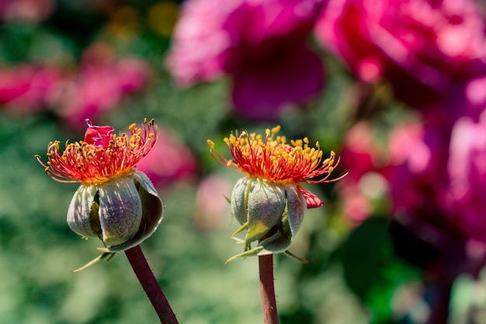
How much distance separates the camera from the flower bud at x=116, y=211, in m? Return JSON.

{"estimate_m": 0.183}

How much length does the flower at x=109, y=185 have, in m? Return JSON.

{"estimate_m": 0.027}

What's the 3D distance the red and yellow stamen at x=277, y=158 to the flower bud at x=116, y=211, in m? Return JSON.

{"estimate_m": 0.037}

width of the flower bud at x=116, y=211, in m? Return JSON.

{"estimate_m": 0.019}

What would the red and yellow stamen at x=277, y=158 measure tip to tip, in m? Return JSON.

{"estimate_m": 0.028}

